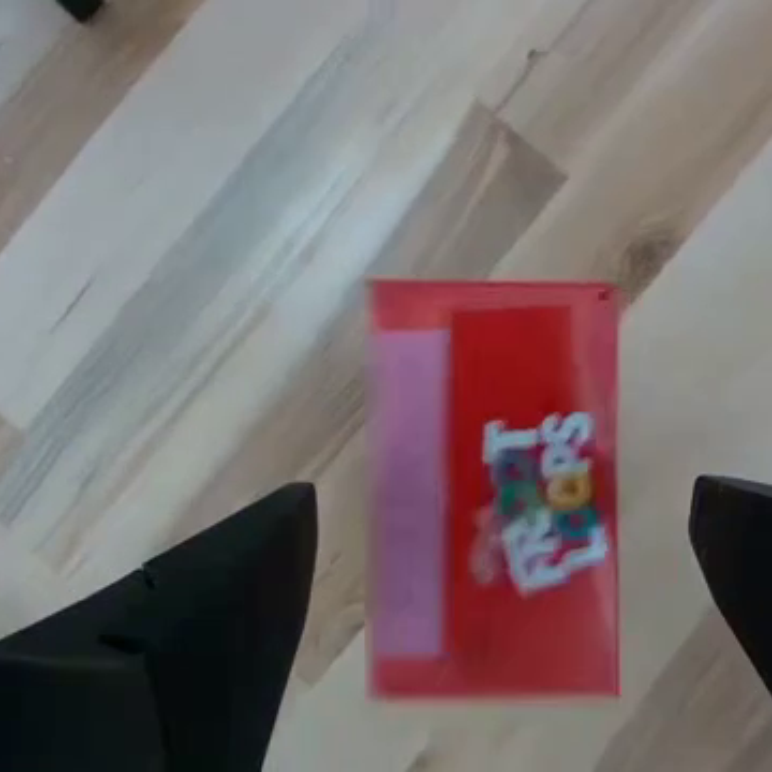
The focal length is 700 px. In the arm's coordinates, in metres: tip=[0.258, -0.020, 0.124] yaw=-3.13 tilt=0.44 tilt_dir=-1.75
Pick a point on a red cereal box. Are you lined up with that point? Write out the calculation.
Red cereal box: pixel (492, 592)
Going straight down, the gripper lands at: (499, 511)
Error right in the picture ≈ -0.001 m
Error up in the picture ≈ -0.013 m
Picture right, in the arm's axes = (cos(yaw), sin(yaw)) = (cos(-3.13), sin(-3.13)) = (-1.000, -0.012)
Picture up, in the arm's axes = (-sin(yaw), cos(yaw)) = (0.012, -1.000)
Move = error right * picture right + error up * picture up = -0.001 * (-1.000, -0.012) + (-0.013) * (0.012, -1.000) = (0.001, 0.013) m
Target = tip + move = (0.258, -0.020) + (0.001, 0.013) = (0.259, -0.007) m
Length of the move = sqrt(0.001^2 + 0.013^2) = 0.013 m
Lined up (within 0.02 m)? 0.013 < 0.02, so yes
